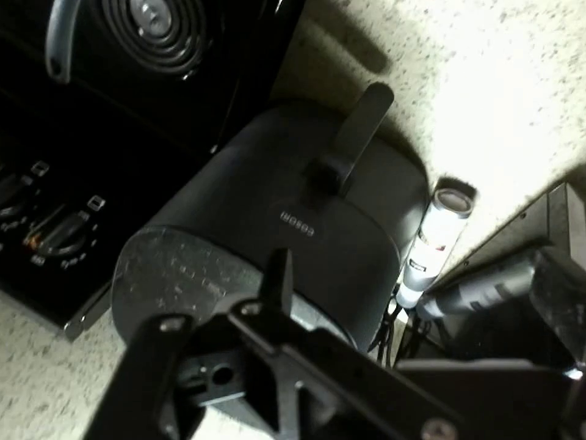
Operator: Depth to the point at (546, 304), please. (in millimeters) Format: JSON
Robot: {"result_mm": 145}
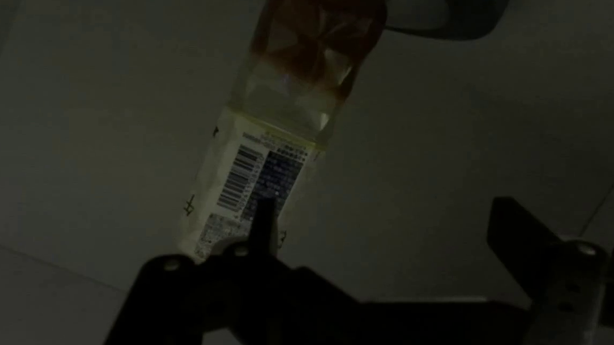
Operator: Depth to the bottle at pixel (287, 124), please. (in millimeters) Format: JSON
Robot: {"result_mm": 212}
